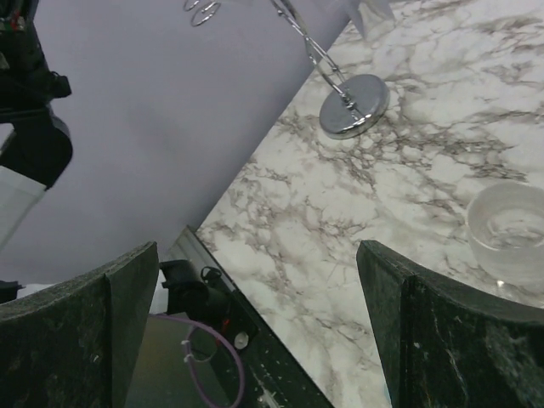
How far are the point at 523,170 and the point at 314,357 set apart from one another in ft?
1.220

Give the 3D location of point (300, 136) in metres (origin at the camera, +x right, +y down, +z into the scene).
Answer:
(0.059, -0.152, 0.736)

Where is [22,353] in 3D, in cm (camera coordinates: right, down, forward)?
(-5.0, 3.0, 6.6)

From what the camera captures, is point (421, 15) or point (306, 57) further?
point (306, 57)

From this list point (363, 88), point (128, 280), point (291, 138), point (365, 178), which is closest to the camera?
point (128, 280)

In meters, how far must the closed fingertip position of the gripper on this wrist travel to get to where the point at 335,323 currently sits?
0.380

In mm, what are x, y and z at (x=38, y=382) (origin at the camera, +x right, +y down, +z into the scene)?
(-51, 38, 71)

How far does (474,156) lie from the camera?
18.32 inches

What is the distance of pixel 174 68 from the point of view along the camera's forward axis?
70.0 cm

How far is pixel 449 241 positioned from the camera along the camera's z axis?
43.5 centimetres

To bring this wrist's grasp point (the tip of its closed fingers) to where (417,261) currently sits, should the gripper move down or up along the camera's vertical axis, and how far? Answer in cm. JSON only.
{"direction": "down", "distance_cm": 5.7}

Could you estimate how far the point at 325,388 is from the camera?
17.69 inches

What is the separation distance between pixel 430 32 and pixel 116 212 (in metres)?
0.752

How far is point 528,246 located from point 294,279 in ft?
1.209

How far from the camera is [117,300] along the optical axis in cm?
10.8

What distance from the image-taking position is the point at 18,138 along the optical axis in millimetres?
348

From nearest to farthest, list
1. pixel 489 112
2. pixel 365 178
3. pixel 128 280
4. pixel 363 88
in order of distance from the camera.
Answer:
1. pixel 128 280
2. pixel 489 112
3. pixel 365 178
4. pixel 363 88

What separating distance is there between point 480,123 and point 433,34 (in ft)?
0.813

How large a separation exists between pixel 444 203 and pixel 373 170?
0.137 m

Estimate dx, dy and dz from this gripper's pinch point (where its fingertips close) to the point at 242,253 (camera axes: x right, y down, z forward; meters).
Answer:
(-0.056, 0.079, 0.532)

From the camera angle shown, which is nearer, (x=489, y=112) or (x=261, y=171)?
(x=489, y=112)

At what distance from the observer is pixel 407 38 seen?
665 mm

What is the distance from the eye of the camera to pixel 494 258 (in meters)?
0.247

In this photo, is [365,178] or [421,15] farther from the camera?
[421,15]

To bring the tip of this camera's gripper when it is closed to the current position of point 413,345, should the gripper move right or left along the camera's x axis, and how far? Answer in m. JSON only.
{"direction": "right", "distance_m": 0.047}

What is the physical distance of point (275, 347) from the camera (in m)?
0.529

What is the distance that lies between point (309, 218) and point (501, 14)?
46.7 centimetres
